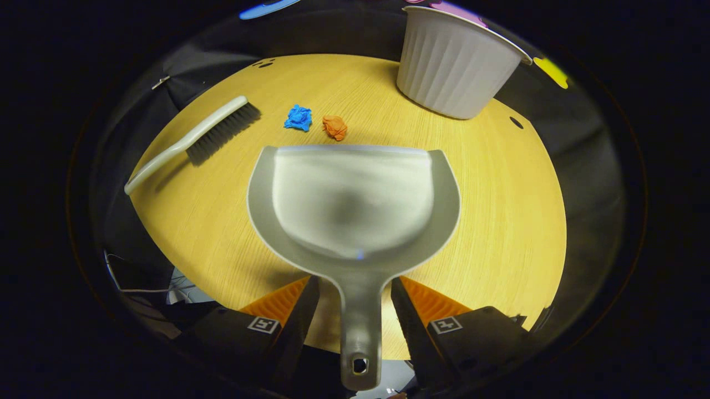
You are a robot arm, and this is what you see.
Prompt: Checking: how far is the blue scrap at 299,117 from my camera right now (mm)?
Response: roughly 199 millimeters

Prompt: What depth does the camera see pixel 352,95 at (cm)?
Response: roughly 25.6 centimeters

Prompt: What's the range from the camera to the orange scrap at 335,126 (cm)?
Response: roughly 19.5 centimeters

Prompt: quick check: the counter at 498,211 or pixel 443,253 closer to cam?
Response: pixel 443,253

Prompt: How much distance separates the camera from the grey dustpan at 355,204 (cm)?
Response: roughly 17.0 centimeters

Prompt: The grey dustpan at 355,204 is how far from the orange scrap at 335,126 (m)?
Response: roughly 0.113 meters

